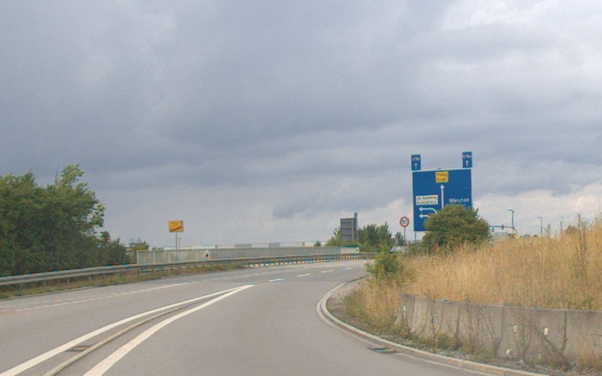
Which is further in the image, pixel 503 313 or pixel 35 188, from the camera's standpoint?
pixel 35 188

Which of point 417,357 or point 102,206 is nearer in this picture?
point 417,357

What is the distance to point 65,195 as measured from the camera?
57.3m

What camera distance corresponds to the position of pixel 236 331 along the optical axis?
78.8 ft

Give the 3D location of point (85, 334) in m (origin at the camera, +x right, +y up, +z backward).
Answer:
(-4.86, -3.17, -24.07)

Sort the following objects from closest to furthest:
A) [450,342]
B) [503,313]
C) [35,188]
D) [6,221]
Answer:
[503,313]
[450,342]
[6,221]
[35,188]

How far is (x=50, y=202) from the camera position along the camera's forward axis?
5472 centimetres

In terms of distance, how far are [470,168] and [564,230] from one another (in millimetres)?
37187

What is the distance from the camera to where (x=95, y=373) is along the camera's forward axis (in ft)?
50.3

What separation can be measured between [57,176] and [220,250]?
2199 centimetres

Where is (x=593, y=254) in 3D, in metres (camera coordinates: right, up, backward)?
(5.69, -1.23, -19.91)

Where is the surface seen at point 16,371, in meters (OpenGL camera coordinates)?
(-4.23, -2.63, -15.99)

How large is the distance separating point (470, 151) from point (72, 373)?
4782 centimetres

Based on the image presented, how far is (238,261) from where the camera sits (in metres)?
72.4

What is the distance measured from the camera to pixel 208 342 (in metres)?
21.3

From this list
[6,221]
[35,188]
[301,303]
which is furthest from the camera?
[35,188]

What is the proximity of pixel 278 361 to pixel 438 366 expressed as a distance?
2740mm

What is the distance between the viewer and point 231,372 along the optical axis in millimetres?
15052

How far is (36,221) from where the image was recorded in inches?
2125

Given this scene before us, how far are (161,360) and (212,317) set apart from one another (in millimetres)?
11344

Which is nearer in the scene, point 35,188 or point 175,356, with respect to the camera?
point 175,356

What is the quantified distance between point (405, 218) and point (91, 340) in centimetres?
4129

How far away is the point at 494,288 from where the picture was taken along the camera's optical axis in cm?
1949
